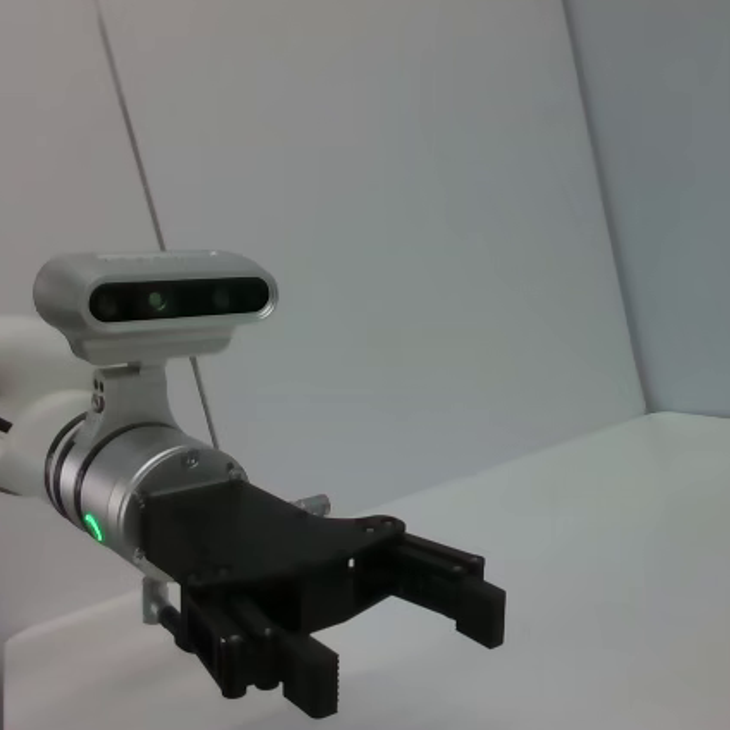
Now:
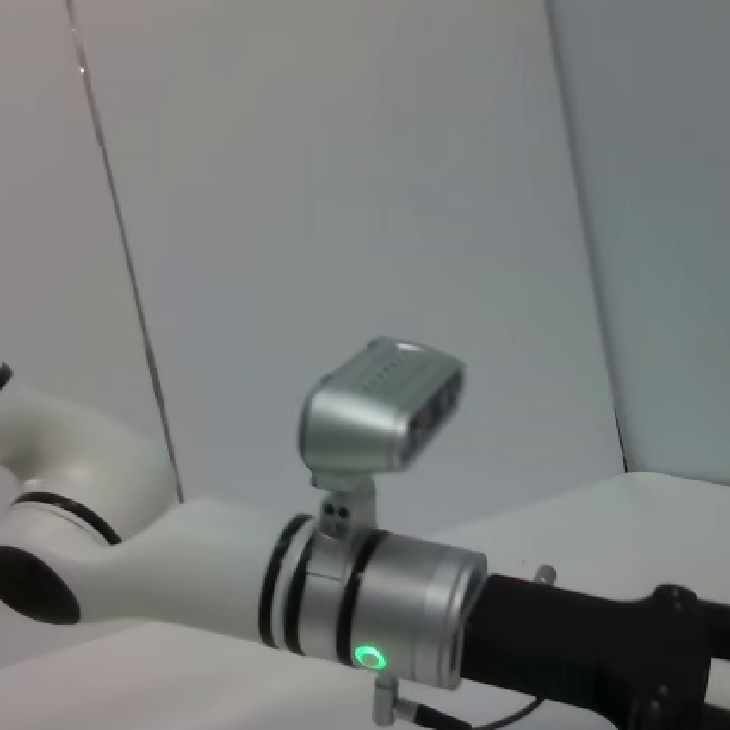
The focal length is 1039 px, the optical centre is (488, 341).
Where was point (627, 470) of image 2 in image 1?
[643, 414]
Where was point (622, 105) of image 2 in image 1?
[633, 49]
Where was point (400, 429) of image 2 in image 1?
moved
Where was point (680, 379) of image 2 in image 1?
[699, 319]
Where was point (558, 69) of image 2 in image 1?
[568, 16]
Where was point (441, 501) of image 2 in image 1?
[469, 447]
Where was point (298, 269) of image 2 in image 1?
[320, 224]
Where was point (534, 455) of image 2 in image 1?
[557, 399]
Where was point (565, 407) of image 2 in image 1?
[586, 351]
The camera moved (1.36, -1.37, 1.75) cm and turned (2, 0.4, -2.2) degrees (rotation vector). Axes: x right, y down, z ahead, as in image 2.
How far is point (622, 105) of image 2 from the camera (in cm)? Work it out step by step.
Same point in image 1: (633, 49)
Lens distortion: small
With the camera's turn undone = (633, 49) rotated by (-2, -0.4, 2.2) degrees = (635, 94)
Disparity in x = 635 - 622 = 13 px
Pixels from centre = 635 - 488 = 147 px
Depth = (focal length * move right - pixels from centre * move ahead) / disparity = (1039 * 1.36 - 147 * 1.75) / 13 = (1413.04 - 257.25) / 13 = 1155.79 / 13 = 88.9 cm
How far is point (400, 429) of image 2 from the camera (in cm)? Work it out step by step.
Same point in image 1: it moved, so can't triangulate
Depth by eye: about 39.3 cm
